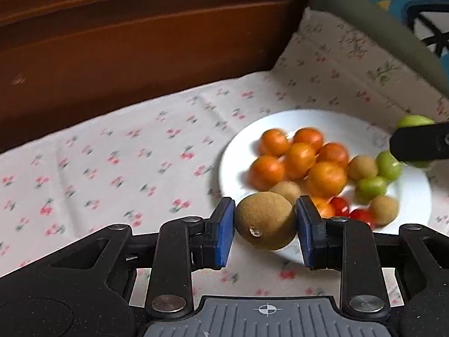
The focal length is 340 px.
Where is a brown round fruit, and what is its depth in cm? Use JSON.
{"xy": [266, 221], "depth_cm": 14.0}
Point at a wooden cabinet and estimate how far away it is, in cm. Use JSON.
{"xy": [123, 28], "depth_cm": 34.1}
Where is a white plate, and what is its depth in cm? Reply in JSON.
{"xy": [417, 191], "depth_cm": 30.9}
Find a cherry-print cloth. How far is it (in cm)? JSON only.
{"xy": [87, 173], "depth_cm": 29.7}
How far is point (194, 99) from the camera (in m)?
0.410
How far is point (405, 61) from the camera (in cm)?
35.3
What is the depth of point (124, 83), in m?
0.382
